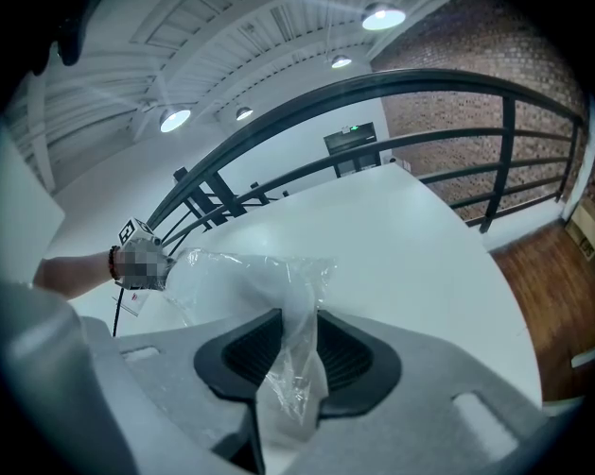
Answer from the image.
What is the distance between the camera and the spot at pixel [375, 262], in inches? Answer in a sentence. The distance between the lens and the spot at pixel [375, 262] is 5.4 inches.
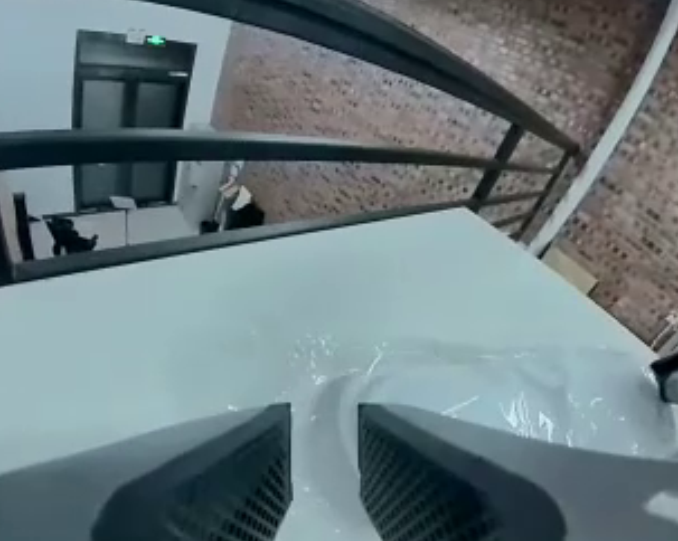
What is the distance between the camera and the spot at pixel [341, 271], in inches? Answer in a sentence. The distance between the lens and the spot at pixel [341, 271] is 10.9 inches.
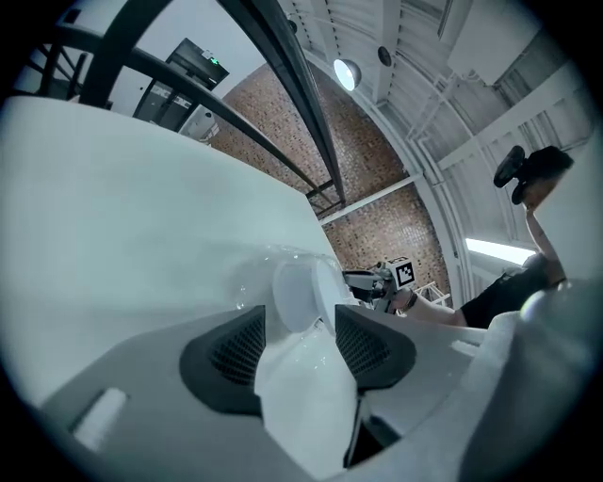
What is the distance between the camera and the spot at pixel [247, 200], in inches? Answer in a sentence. The distance between the lens and the spot at pixel [247, 200] is 7.8 inches.
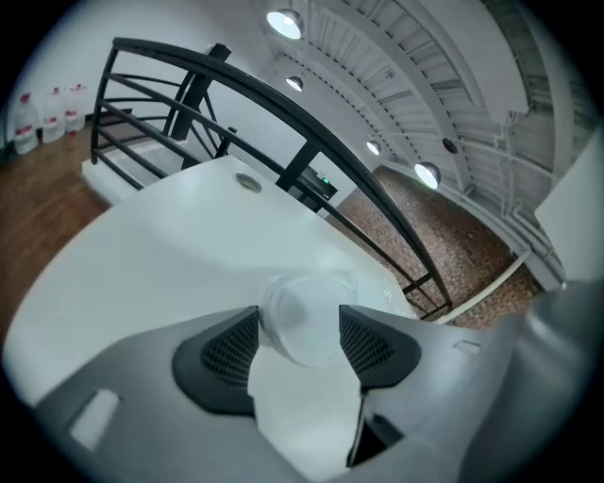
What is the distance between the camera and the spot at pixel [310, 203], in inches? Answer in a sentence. The distance between the lens and the spot at pixel [310, 203] is 275.9 inches.
